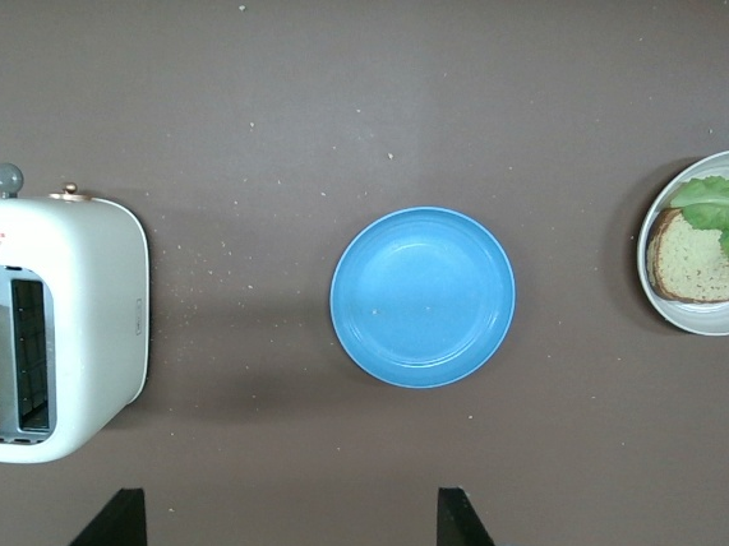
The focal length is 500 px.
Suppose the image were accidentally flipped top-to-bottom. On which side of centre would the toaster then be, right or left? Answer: left
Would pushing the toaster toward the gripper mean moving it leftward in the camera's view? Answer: no
